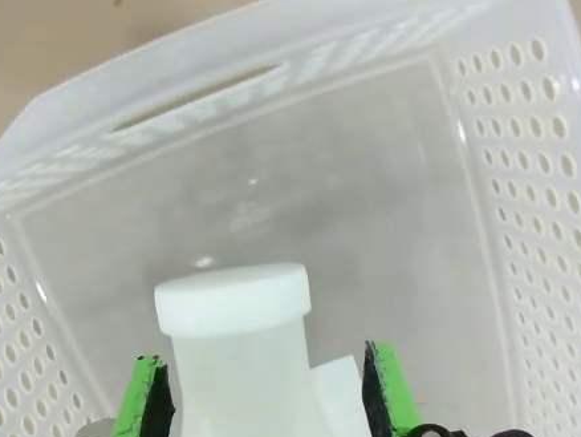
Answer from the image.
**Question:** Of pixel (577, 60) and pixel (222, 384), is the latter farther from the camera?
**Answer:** Yes.

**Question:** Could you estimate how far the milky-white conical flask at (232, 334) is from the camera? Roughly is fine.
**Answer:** 6 inches.

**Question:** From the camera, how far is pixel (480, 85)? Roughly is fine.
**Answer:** 7 inches.

